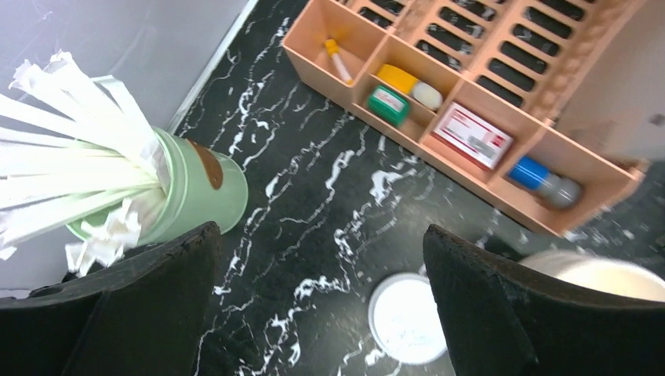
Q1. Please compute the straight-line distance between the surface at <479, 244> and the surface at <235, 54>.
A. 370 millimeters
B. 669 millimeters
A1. A

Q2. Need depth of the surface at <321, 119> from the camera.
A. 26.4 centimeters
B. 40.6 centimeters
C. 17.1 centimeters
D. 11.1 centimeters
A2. B

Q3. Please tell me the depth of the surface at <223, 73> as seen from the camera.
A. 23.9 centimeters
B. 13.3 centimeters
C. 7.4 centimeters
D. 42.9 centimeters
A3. D

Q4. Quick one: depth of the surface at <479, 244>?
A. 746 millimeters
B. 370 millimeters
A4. B

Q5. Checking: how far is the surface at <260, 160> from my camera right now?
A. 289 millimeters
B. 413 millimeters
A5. B

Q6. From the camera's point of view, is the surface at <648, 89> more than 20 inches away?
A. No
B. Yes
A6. A

